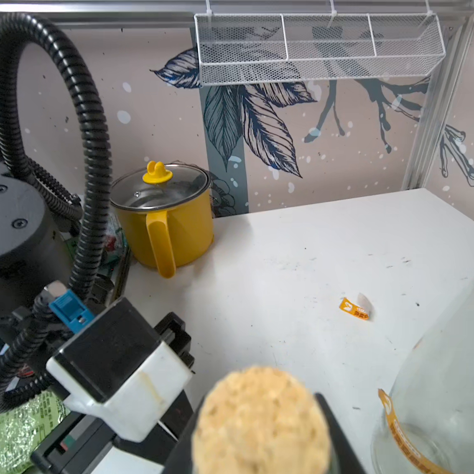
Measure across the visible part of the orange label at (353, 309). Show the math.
True size ≈ 4.2 cm
Edges: (341, 303), (368, 316)
Apparent size = √((368 − 341)² + (316 − 303)²) = 30 px
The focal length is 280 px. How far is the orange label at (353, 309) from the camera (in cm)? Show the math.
Depth = focal length × true size / apparent size = 280 × 4.2 / 30 = 39.2 cm
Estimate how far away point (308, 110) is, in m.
0.62
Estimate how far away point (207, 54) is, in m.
0.49
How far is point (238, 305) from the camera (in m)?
0.43
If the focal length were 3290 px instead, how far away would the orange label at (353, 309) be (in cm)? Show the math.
Depth = focal length × true size / apparent size = 3290 × 4.2 / 30 = 460.6 cm
